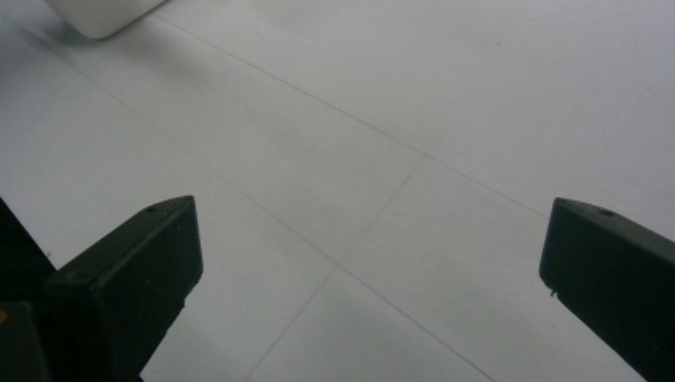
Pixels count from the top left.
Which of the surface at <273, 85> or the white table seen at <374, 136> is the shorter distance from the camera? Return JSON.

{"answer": "white table seen at <374, 136>"}

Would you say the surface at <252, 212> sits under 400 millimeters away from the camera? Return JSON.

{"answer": true}

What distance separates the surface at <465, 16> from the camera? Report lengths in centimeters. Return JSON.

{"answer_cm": 29.4}

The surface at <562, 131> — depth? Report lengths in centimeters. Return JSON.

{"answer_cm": 22.6}

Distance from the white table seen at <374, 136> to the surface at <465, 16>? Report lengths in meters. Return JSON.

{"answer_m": 0.149}

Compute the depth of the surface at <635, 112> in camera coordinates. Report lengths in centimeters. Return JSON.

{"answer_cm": 22.6}

